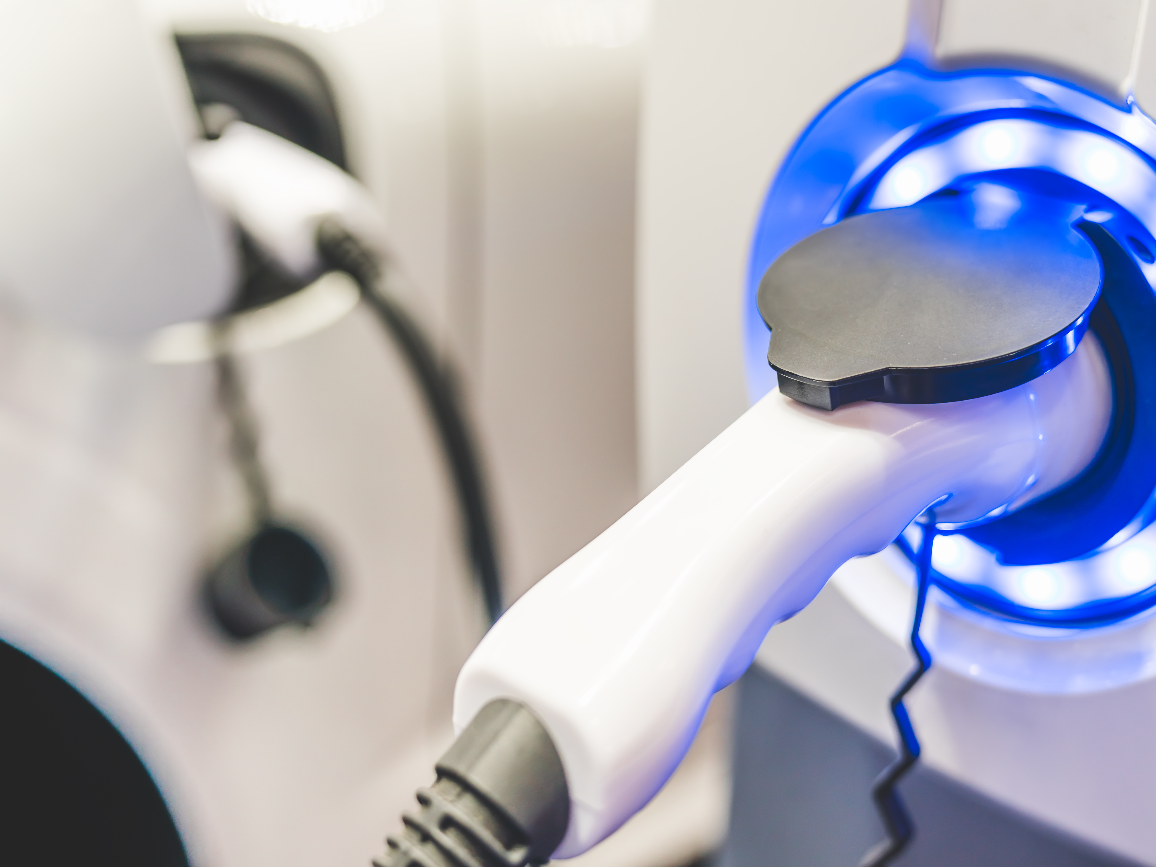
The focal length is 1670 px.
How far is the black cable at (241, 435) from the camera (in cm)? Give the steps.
Opposite edges: (214, 320), (265, 524)
Actual size ≈ 12.6 cm
Apparent size = sqrt((265 - 214)^2 + (524 - 320)^2) = 210 px
Depth = focal length * actual size / apparent size = 1670 * 12.6 / 210 = 100.2 cm
